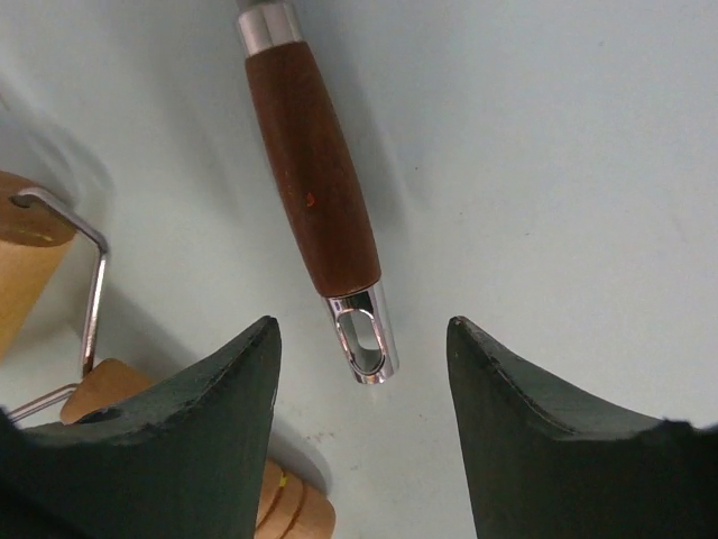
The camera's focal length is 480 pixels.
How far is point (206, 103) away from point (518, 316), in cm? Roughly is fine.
My estimate is 13 centimetres.
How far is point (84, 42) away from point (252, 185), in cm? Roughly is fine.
My estimate is 7 centimetres.
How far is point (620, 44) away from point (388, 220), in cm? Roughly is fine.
My estimate is 9 centimetres.
